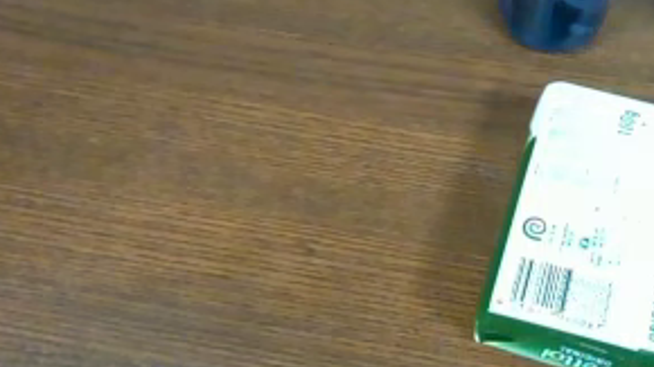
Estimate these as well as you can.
Tell me the distance between the camera and the surface at [168, 86]. I need it in millimeters. Answer in JSON. Answer: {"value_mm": 270}
What's the depth to the surface at [303, 97] (millimeters)? Answer in JSON. Answer: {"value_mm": 263}
Ranking the surface at [472, 230] and the surface at [632, 253] by distance from the camera, which comes out farther? Answer in JSON. Answer: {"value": "surface at [472, 230]"}
What distance is the surface at [393, 169] from the camera at (millimeters)? Answer in JSON. Answer: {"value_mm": 242}
How far back from the lens is the surface at [235, 131] (millimeters)? Answer in JSON. Answer: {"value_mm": 256}
How far does the surface at [131, 224] lie from the point of view of this shot (millimeters)? Answer in JSON. Answer: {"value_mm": 237}
What is the true 3D distance from the surface at [168, 86] to the surface at [303, 97] (millimeters)? Answer in JSON. Answer: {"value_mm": 46}
Distance, the surface at [235, 131] to the surface at [393, 169] (millimeters)? Answer in JSON. Answer: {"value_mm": 54}
